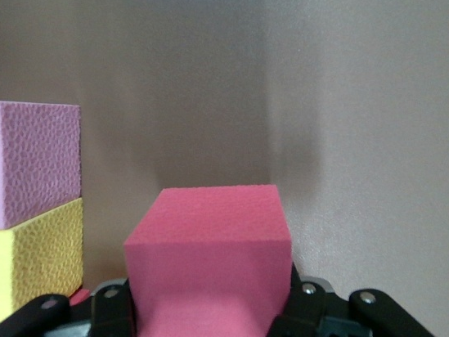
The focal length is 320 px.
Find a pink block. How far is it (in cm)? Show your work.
Position in the image: (208, 254)
Opposite edges: (126, 265), (291, 260)
Span in the image = √((291 − 126)² + (265 − 260)²) = 165 px
Physical span ≈ 5.5 cm
Depth = focal length × physical span / span in the image = 320 × 5.5 / 165 = 10.7 cm
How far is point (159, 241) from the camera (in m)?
0.104
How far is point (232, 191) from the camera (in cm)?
15.5
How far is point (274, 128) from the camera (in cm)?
19.1
